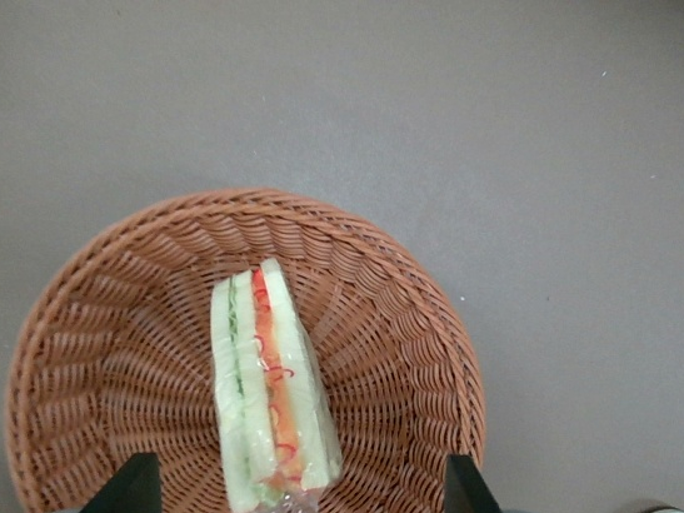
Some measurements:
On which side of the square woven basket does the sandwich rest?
The woven basket is round rather than square, and the sandwich rests inside it near the middle.
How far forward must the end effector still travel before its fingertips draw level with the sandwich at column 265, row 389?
0.083 m
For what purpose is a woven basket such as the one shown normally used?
Holding or carrying items
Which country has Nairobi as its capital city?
Kenya
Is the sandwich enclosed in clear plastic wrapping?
Yes, it is.
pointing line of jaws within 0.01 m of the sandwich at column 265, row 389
no
